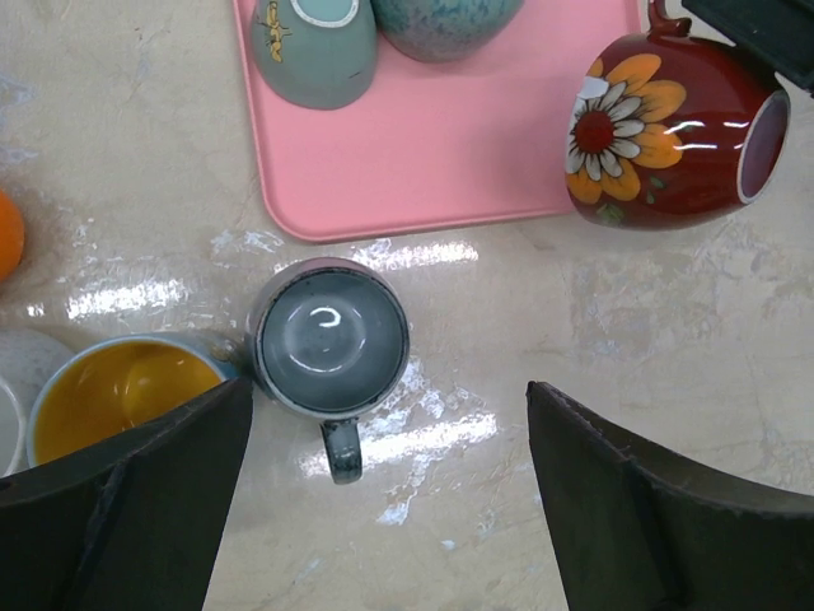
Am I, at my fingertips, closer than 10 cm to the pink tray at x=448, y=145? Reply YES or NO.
NO
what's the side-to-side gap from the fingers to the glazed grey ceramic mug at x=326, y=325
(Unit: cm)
5.1 cm left
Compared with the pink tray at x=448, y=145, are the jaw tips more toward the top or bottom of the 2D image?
bottom
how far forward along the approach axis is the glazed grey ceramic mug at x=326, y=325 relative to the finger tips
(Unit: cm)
approximately 13.6 cm
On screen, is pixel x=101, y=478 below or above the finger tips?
below
